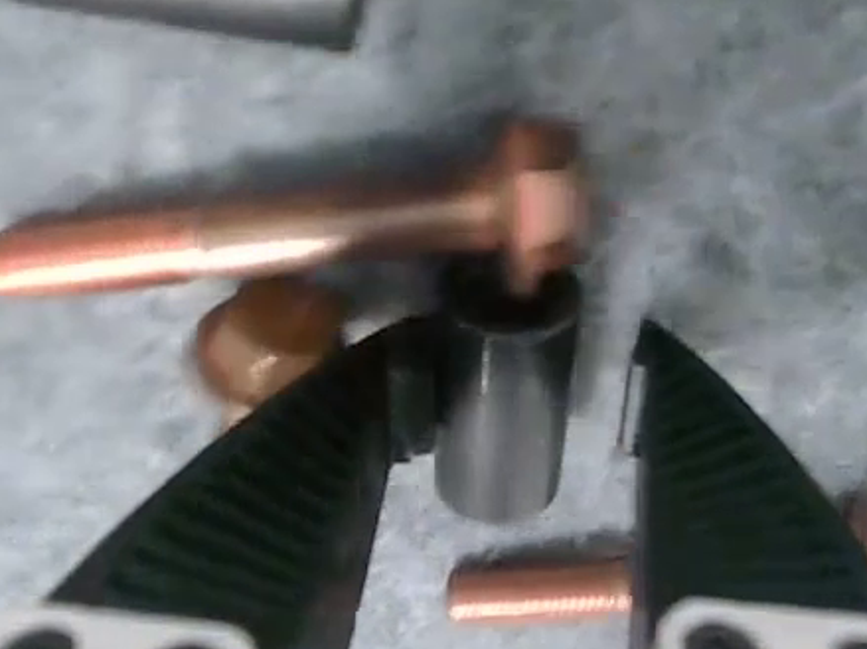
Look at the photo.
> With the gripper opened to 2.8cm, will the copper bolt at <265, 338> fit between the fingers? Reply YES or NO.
YES
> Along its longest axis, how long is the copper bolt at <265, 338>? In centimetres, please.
2cm
